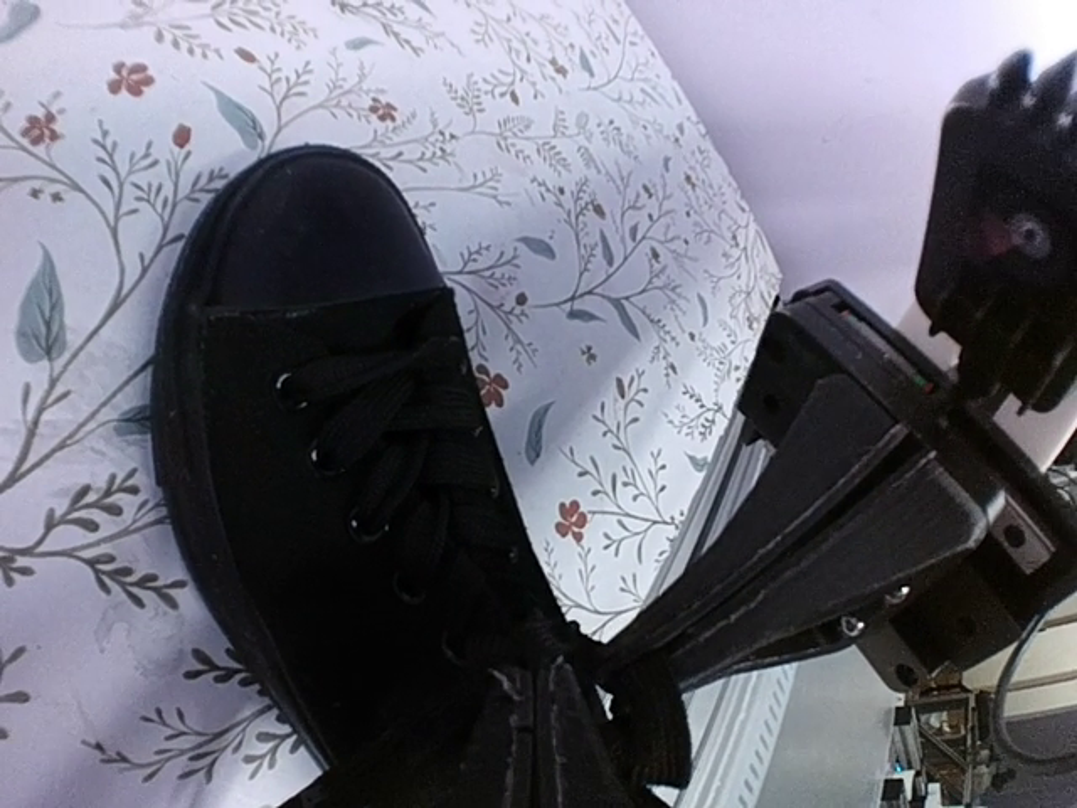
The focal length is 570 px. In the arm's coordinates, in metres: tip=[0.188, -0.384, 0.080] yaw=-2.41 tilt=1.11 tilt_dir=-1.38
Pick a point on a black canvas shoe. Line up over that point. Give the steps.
Black canvas shoe: at (342, 505)
Spot straight below the gripper: (438, 677)
Offset right in the picture ~ -0.022 m
Offset up in the picture ~ 0.035 m
Picture right, in the arm's axes = (cos(yaw), sin(yaw)) = (cos(-2.41), sin(-2.41)) = (-0.744, -0.668)
Picture up, in the arm's axes = (-sin(yaw), cos(yaw)) = (0.668, -0.744)
Move = offset right * picture right + offset up * picture up = -0.022 * (-0.744, -0.668) + 0.035 * (0.668, -0.744) = (0.040, -0.011) m
Goal = tip + move = (0.188, -0.384) + (0.040, -0.011) = (0.228, -0.395) m
Distance to move = sqrt(0.040**2 + (-0.011)**2) = 0.041 m
Lined up before the move (within 0.02 m)? 0.041 >= 0.02, so no
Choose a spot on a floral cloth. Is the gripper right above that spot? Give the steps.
Floral cloth: at (603, 253)
Spot straight below the gripper: (438, 677)
Offset right in the picture ~ 0.123 m
Offset up in the picture ~ 0.206 m
Picture right, in the arm's axes = (cos(yaw), sin(yaw)) = (cos(-2.41), sin(-2.41)) = (-0.744, -0.668)
Picture up, in the arm's axes = (-sin(yaw), cos(yaw)) = (0.668, -0.744)
Move = offset right * picture right + offset up * picture up = 0.123 * (-0.744, -0.668) + 0.206 * (0.668, -0.744) = (0.046, -0.235) m
Goal = tip + move = (0.188, -0.384) + (0.046, -0.235) = (0.234, -0.619) m
Distance to move = sqrt(0.046**2 + (-0.235)**2) = 0.239 m
Lined up (within 0.02 m)? 0.239 >= 0.02, so no
